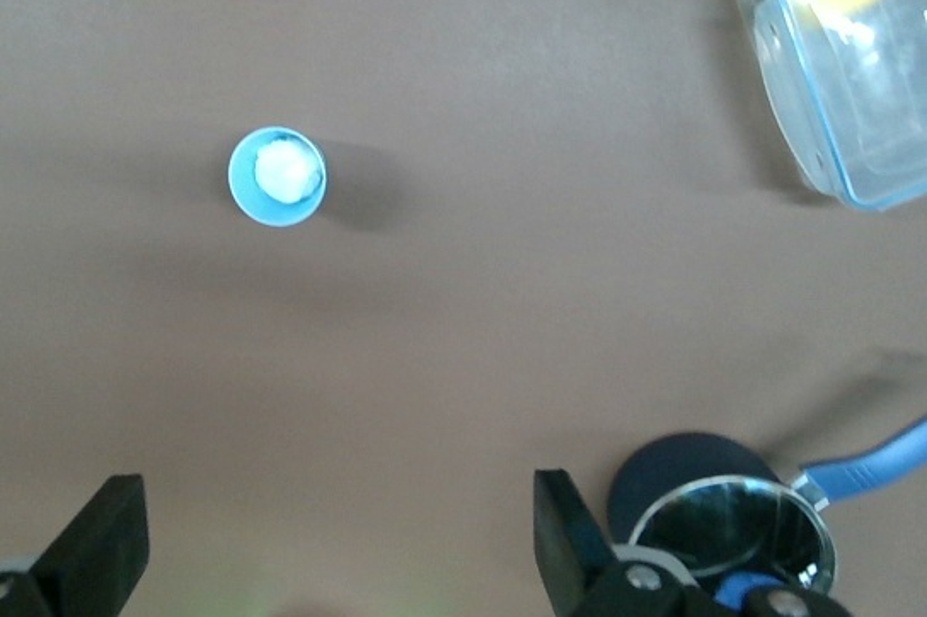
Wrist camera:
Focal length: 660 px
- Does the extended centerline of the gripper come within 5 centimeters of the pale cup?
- No
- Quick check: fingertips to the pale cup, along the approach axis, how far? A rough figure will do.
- 42 centimeters
